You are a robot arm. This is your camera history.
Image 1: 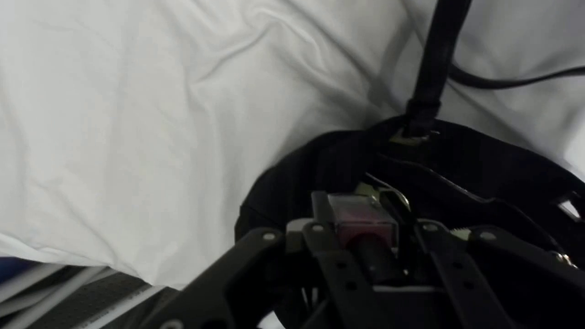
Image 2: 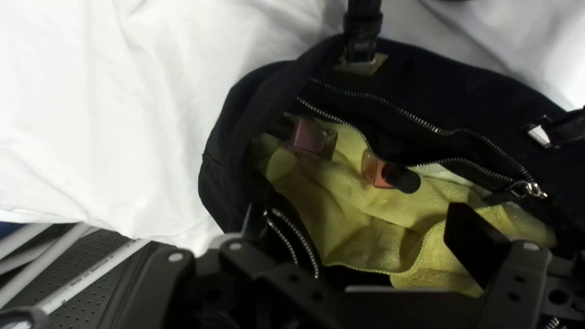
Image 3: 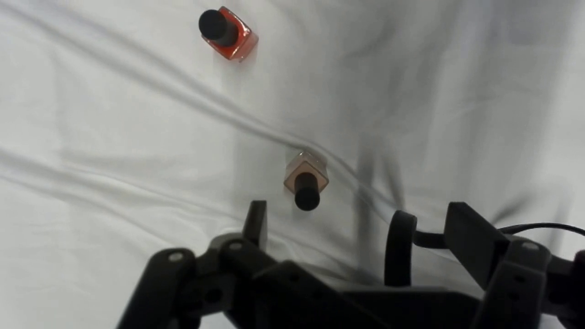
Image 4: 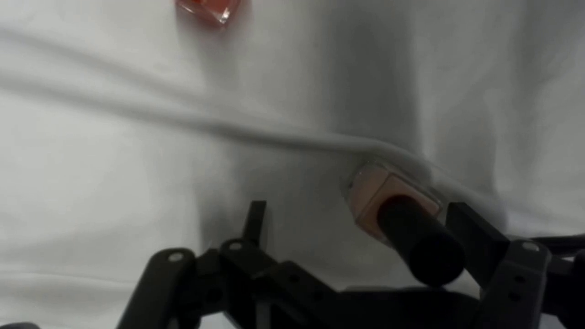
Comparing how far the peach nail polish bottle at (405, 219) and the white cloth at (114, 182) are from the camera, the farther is the white cloth.
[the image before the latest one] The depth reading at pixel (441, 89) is 11.0 in.
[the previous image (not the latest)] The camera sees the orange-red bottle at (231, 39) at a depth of 8.5 in.
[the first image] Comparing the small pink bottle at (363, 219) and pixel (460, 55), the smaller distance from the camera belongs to the small pink bottle at (363, 219).
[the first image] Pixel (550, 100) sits 11.7 in from the camera.
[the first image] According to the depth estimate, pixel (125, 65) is 12.7 in from the camera.
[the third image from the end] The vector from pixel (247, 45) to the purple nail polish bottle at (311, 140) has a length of 3.8 in.
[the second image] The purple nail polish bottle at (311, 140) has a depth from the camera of 10.9 in.
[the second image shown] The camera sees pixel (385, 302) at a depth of 3.6 in.
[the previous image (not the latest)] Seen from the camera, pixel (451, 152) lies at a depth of 11.5 in.
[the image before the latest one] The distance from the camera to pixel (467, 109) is 11.1 in.
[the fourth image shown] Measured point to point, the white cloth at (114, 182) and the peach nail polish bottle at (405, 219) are 5.6 in apart.
